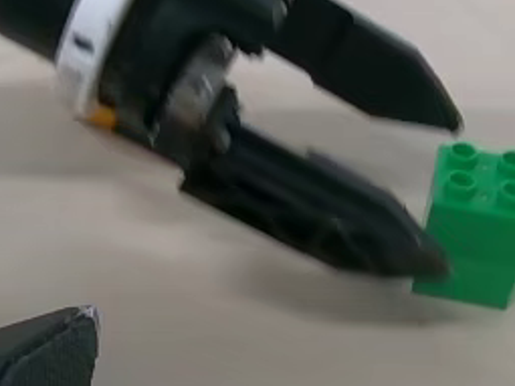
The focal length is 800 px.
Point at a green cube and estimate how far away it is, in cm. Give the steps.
Pixel: (481, 219)
Edge pixels: (466, 302), (493, 155)
Apparent span = sqrt((493 - 466)**2 + (302 - 155)**2) = 149 px
True span ~ 4.7 cm
Depth = focal length * true span / apparent span = 800 * 4.7 / 149 = 25.2 cm
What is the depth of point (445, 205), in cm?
23.4
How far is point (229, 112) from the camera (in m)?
0.218
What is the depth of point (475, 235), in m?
0.237
